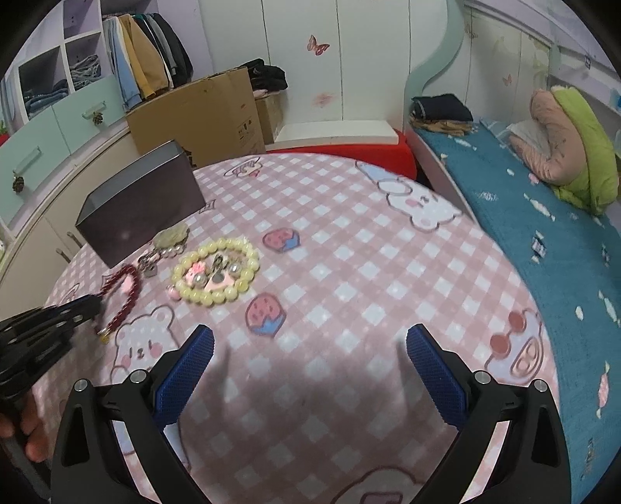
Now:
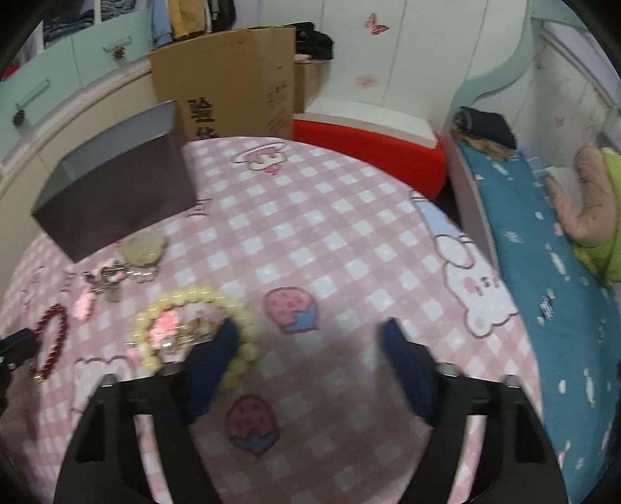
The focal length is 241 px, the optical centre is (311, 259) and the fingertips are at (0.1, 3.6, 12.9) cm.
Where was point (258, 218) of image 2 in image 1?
[250, 201]
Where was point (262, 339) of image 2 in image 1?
[263, 259]
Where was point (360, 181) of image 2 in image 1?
[316, 164]
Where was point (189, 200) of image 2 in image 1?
[201, 201]
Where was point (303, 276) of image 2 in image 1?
[286, 221]
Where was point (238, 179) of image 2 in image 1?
[231, 184]
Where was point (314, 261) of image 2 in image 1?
[292, 212]
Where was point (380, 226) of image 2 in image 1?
[334, 186]
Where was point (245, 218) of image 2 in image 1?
[241, 203]
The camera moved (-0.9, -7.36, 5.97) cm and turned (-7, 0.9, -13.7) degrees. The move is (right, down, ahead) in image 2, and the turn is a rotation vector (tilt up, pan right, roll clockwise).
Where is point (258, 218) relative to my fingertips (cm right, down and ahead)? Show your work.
In image 1: (250, 201)
Lens distortion: too large to triangulate
Estimated depth ≈ 16.8 cm
Right of the camera = (x - centre x) · depth / focal length = (258 - 311) · 16.8 / 241 = -3.7 cm
Down from the camera = (y - centre y) · depth / focal length = (218 - 259) · 16.8 / 241 = -2.9 cm
From the fingertips = (right, down, depth) - fingertips = (-3.7, -2.9, 16.8) - (0.1, 3.6, 12.9) = (-3.8, -6.5, 3.9) cm
Is that point where the fingertips would close? no
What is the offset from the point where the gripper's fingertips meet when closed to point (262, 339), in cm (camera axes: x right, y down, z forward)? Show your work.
In image 1: (263, 259)
Lens distortion: small
Without the rotation = (263, 259) rotated by (7, -0.9, 13.7) degrees = (263, 218)
Shift in y = 218 - 339 = -121 px
Pixels from centre = 218 - 259 = -41 px
Depth = (focal length · move down - pixels from centre · move ahead) / shift = (241 · (-7.36) - (-41) · 5.97) / (-121) = (-1773.76 - (-244.77)) / (-121) = -1528.99 / (-121) = 12.6 cm
Right of the camera ≈ -2.7 cm
Down from the camera ≈ 4.4 cm
From the fingertips = (right, down, depth) - fingertips = (-2.7, 4.4, 12.6) - (0.1, 3.6, 12.9) = (-2.8, 0.8, -0.3) cm
Is that point where the fingertips would close? maybe
